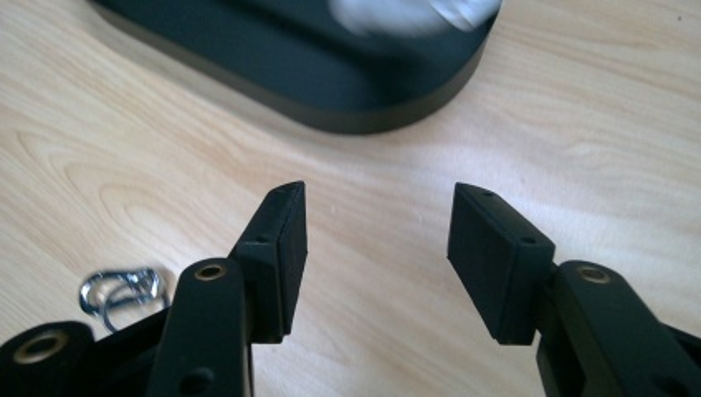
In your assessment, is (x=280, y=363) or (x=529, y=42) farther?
(x=529, y=42)

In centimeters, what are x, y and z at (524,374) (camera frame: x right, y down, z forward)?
(8.1, 8.1, 16.4)

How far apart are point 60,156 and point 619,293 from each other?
0.917 ft

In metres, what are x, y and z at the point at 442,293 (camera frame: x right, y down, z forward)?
(0.046, 0.047, 0.177)

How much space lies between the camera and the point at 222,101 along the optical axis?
0.218m

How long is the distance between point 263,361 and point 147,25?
0.224 meters

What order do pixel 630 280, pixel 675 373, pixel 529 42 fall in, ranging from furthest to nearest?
pixel 529 42, pixel 630 280, pixel 675 373

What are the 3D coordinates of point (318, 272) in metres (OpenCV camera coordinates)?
(-0.016, 0.038, 0.186)

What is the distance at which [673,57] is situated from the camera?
0.643 feet

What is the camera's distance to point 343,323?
178mm

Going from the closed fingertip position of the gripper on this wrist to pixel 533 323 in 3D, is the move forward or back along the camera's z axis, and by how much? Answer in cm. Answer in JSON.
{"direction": "back", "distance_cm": 3.4}

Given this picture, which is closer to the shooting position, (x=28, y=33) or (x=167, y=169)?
(x=167, y=169)

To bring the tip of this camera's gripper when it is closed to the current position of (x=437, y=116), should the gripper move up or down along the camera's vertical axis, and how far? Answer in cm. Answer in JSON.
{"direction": "up", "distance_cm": 5.2}

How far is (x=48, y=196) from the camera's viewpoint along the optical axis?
21.4 centimetres

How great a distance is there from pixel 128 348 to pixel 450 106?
0.606 feet

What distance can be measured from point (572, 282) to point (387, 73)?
0.550 ft

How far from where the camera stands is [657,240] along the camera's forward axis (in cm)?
17.3

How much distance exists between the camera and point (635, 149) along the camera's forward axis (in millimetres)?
185

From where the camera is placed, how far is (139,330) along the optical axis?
66 mm

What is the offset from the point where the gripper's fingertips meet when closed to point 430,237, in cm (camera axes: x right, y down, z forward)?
(3.3, 1.3, 7.2)

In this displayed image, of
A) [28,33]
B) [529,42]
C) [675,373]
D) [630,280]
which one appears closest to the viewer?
[675,373]

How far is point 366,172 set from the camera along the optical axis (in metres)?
0.197

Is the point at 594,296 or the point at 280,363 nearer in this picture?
the point at 594,296

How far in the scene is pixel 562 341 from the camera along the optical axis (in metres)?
0.067

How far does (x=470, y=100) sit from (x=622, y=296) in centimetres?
15.8

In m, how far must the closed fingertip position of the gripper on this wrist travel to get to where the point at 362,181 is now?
0.085

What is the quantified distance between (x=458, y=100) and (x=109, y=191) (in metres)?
0.209
